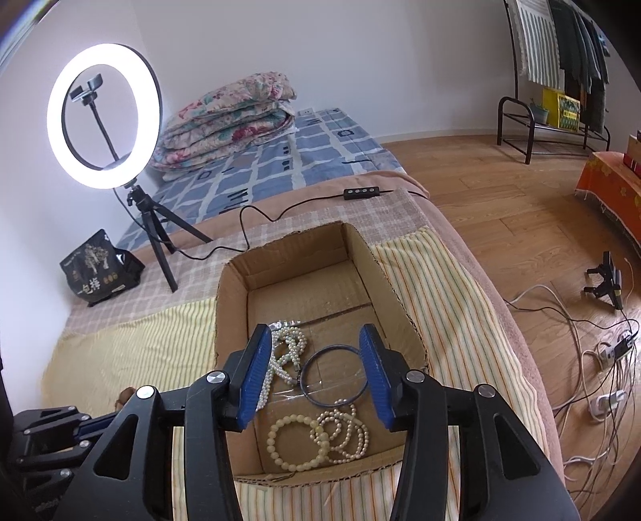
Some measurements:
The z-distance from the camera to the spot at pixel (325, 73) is 113.0 cm.
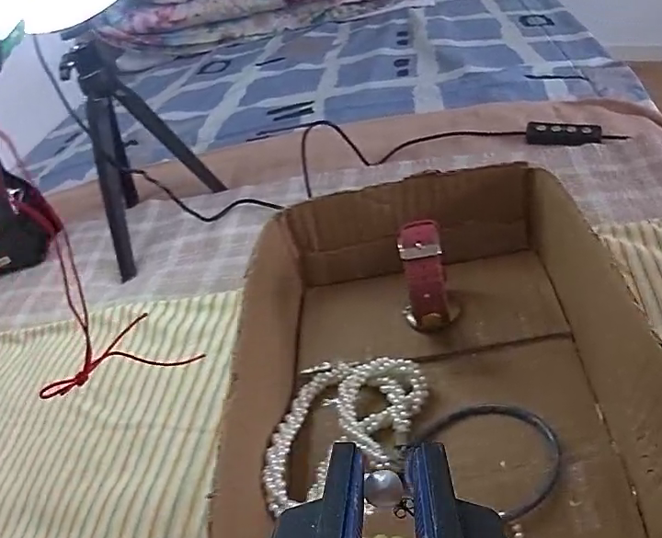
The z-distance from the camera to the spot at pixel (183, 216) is 50.7 cm.
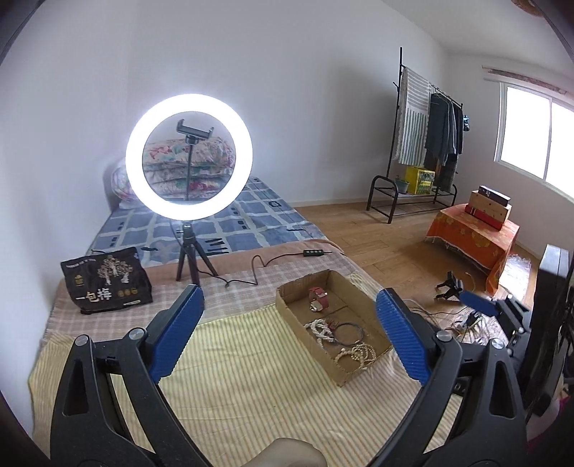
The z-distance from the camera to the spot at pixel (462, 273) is 118.7 cm.
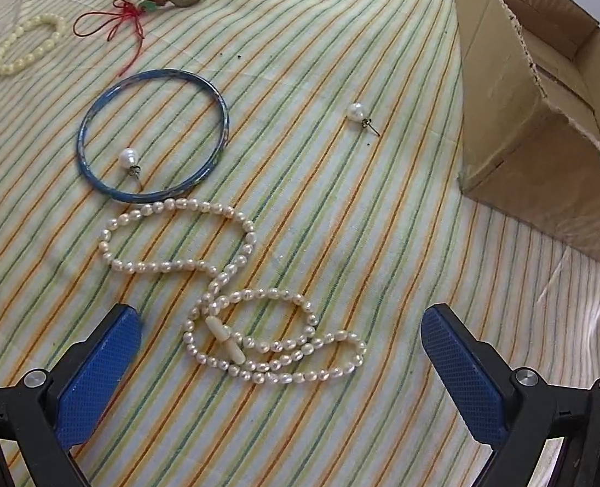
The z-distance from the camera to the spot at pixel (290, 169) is 13.2 cm.
